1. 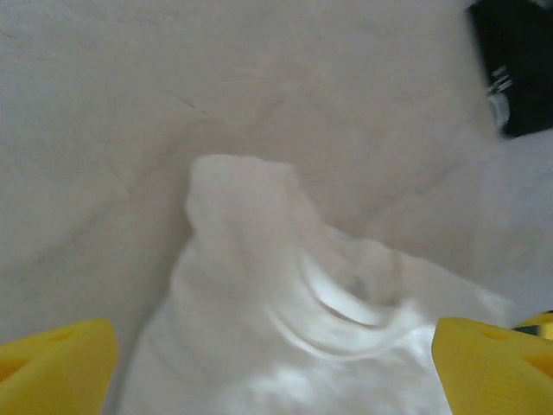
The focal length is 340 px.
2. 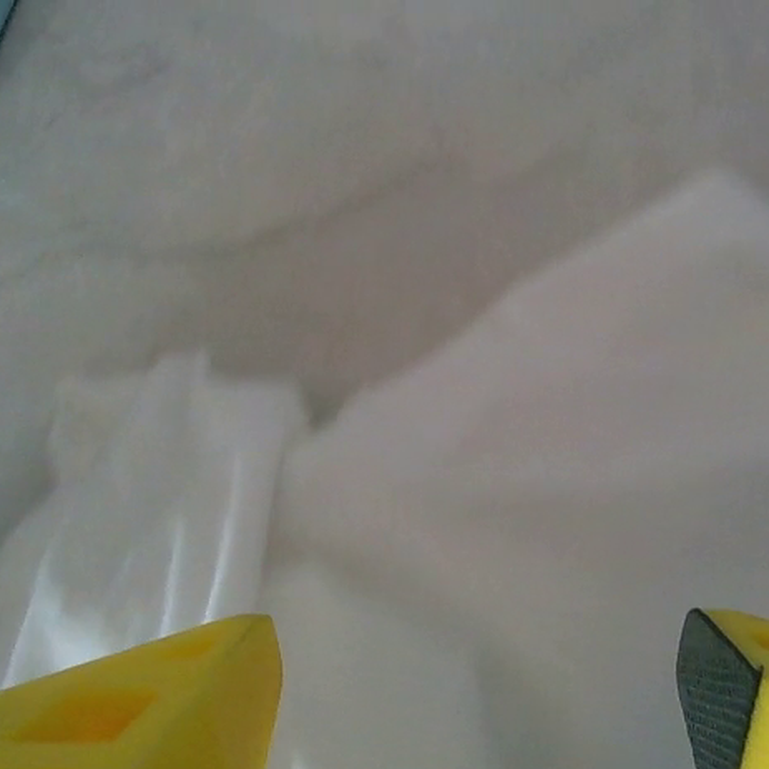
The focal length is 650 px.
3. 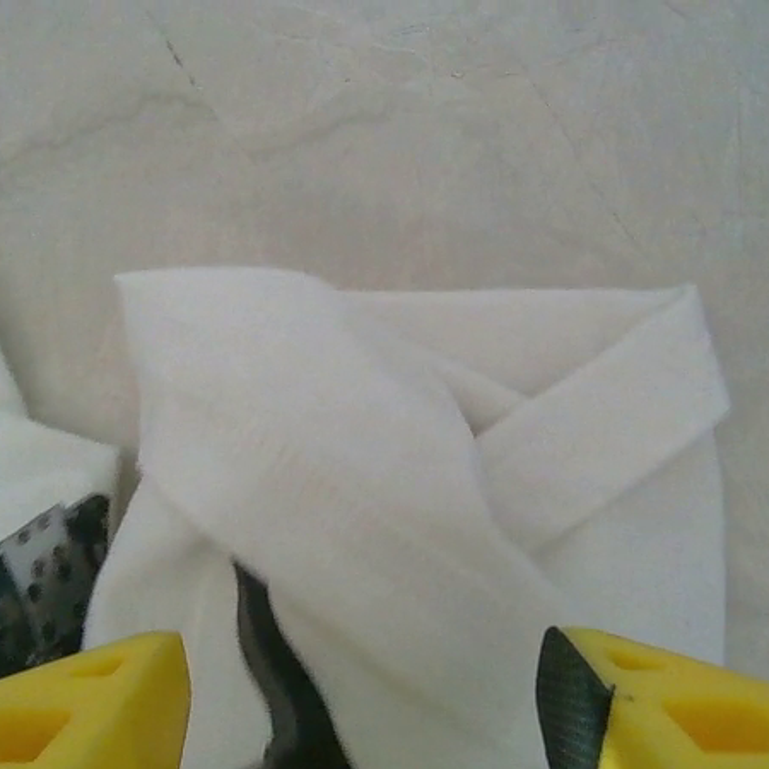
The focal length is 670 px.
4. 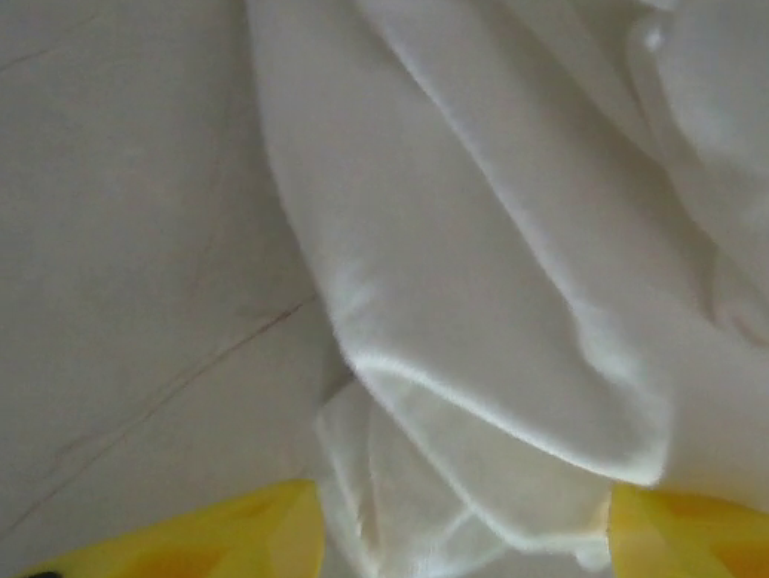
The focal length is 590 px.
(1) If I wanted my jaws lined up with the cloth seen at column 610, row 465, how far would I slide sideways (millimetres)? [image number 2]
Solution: Something like 49 mm right.
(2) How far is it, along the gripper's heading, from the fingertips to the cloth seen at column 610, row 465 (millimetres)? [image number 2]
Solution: Around 132 mm to go.
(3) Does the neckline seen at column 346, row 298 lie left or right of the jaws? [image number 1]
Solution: Going by the photo, right.
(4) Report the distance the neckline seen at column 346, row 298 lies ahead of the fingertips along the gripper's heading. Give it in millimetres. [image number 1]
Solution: About 99 mm, forward only.
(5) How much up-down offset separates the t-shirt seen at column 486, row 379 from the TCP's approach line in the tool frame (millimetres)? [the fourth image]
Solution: That's 23 mm up, gripper frame.
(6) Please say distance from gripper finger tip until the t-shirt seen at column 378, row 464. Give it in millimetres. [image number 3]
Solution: 34 mm away.
